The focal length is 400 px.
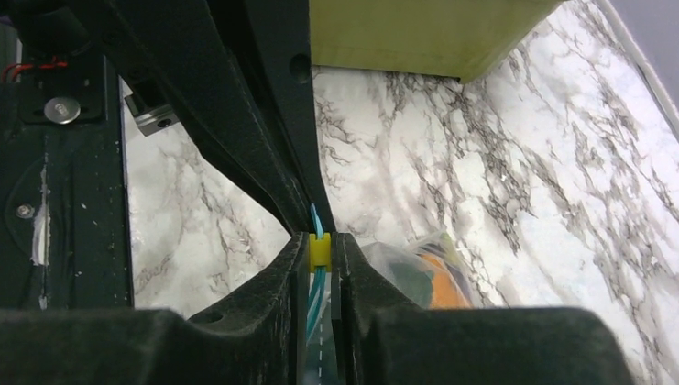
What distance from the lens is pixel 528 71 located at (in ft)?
1.76

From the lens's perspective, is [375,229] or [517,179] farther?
[517,179]

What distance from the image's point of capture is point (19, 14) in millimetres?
336

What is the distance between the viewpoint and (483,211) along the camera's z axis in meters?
0.44

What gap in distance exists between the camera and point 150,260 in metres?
0.35

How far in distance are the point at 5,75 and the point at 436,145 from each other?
44.6 centimetres

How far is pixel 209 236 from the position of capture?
366mm

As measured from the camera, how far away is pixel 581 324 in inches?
1.32

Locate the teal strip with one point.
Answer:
(314, 291)

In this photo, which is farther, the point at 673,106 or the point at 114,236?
the point at 673,106

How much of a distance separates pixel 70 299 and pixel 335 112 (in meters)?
0.31

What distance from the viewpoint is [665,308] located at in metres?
0.44

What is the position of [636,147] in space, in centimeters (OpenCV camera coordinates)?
(40.2, -6.1, 53.0)

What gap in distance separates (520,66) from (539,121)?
3.45 inches

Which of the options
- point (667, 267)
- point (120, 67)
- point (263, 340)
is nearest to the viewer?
point (263, 340)

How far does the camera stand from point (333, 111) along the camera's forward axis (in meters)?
0.45

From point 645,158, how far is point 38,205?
2.292ft

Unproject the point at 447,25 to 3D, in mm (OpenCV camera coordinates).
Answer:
(105, -162, 380)

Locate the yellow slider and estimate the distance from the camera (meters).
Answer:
(319, 252), 0.143 meters
